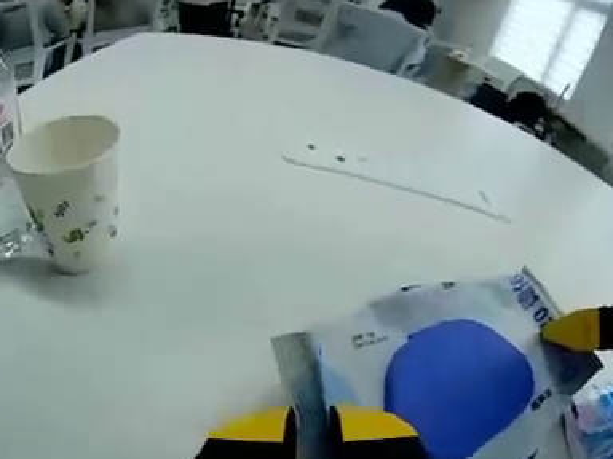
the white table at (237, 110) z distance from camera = 402 mm
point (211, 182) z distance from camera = 279 mm
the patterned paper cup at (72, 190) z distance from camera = 140 mm
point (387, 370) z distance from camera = 155 mm
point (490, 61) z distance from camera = 3427 mm
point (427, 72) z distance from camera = 1758 mm
